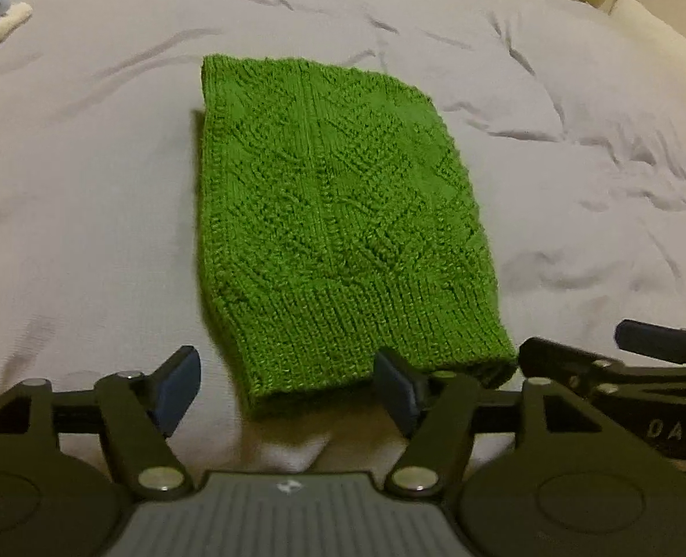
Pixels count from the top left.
Which object has the greater depth, the spot at (230,87) or the green knitted garment near (326,227)?

the spot at (230,87)

Measure how far the spot at (318,522) and the spot at (444,428) are from each other.

My estimate is 0.035 m.

Which is nearer in depth, the spot at (147,90) or the spot at (4,274)?

That would be the spot at (4,274).

Tell me the distance from the viewpoint to the grey sheet near (6,227).

Close to 0.215 m.

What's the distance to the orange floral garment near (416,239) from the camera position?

I can't see the orange floral garment here.

